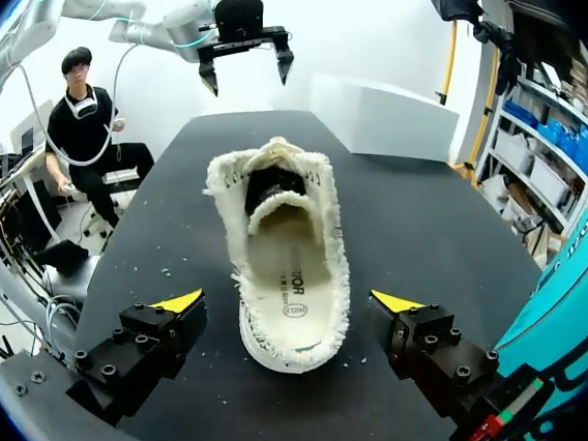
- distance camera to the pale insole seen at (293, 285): 15.7 cm
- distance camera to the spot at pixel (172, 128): 134.0 cm
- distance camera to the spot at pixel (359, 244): 23.1 cm
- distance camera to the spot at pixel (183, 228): 23.2 cm
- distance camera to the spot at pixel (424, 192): 33.3 cm
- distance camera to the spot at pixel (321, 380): 12.5 cm
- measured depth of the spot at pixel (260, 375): 12.6 cm
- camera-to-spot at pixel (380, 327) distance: 8.9 cm
